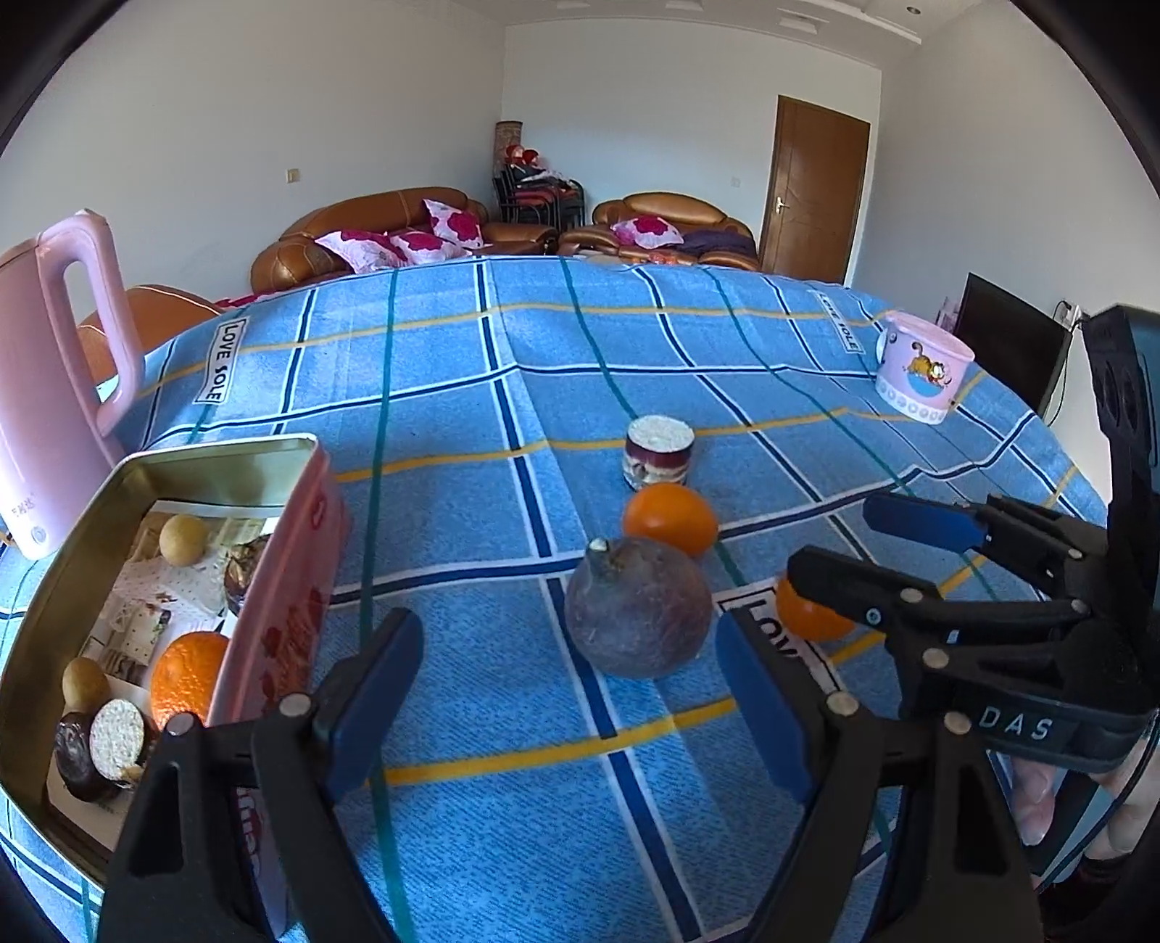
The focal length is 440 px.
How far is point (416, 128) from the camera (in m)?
2.331
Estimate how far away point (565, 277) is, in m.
0.363
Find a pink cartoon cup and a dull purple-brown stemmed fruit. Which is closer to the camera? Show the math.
Pink cartoon cup: pixel (924, 361), depth: about 29.1 cm
Dull purple-brown stemmed fruit: pixel (638, 603), depth: about 12.4 cm
Comparison: 12.4 < 29.1
Closer to the camera: dull purple-brown stemmed fruit
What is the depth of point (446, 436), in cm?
25.0
